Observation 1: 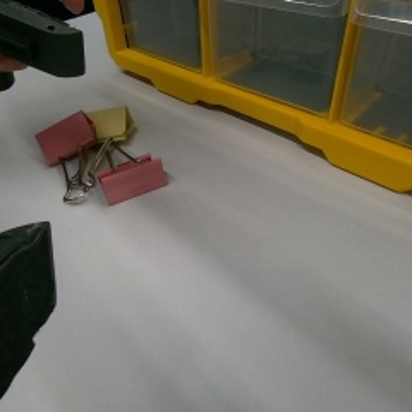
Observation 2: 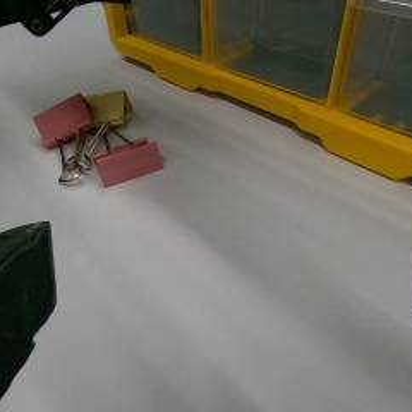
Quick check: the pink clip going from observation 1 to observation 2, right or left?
left
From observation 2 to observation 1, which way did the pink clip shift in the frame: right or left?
right
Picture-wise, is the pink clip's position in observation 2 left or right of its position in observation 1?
left
